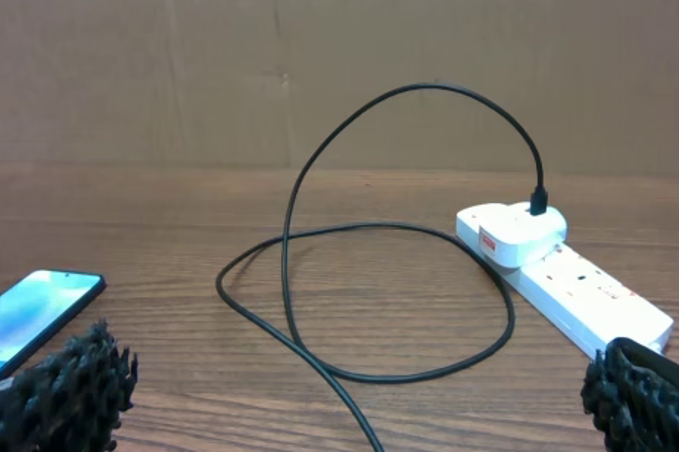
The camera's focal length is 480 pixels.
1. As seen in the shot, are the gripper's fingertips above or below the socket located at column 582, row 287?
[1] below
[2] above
1
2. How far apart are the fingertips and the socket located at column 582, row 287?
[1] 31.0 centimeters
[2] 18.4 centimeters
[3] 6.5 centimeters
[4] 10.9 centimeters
1
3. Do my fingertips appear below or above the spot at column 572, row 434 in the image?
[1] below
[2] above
2
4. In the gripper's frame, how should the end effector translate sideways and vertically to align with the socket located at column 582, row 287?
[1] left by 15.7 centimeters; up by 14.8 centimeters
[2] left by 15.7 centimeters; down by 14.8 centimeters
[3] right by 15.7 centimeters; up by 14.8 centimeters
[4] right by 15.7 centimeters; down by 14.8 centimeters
4
